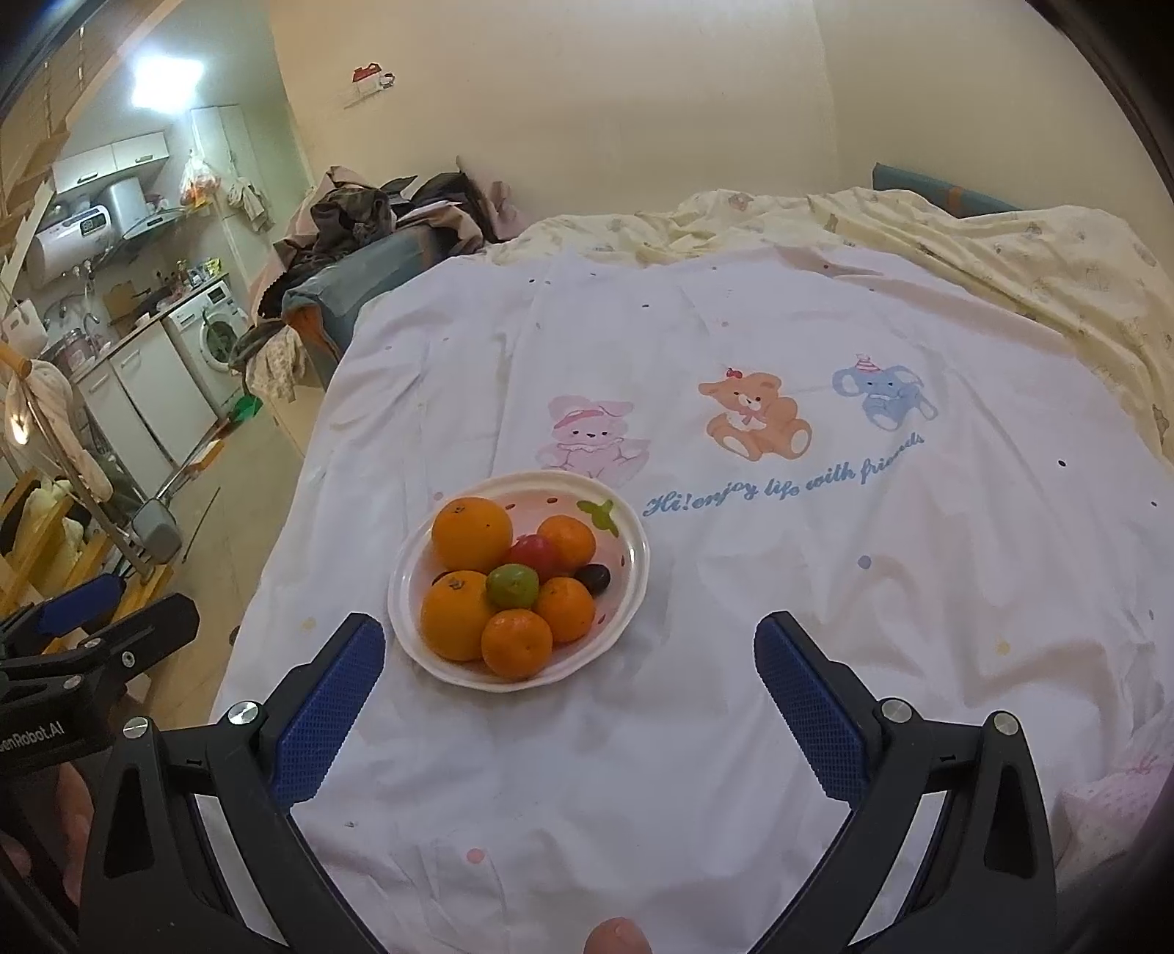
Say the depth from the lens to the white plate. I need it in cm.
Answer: I'd estimate 30.1 cm.
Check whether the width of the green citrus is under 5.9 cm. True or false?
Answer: True.
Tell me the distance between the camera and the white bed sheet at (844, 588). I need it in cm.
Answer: The camera is 26.2 cm from the white bed sheet.
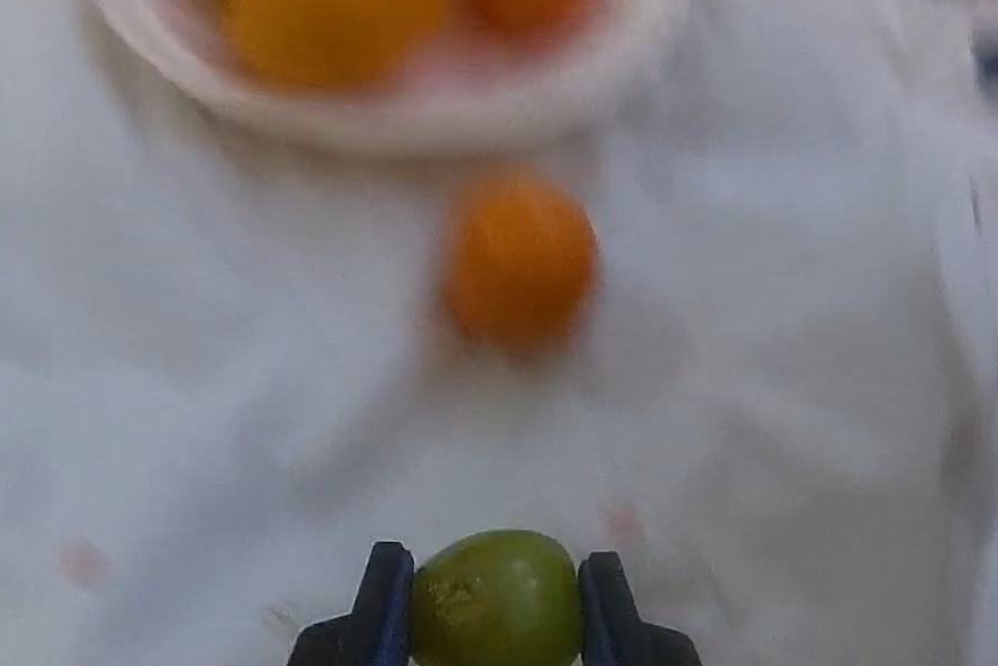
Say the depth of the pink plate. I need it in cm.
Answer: I'd estimate 16.7 cm.
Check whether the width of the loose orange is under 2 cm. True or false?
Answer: False.
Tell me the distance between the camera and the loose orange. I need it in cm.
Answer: The camera is 16.0 cm from the loose orange.
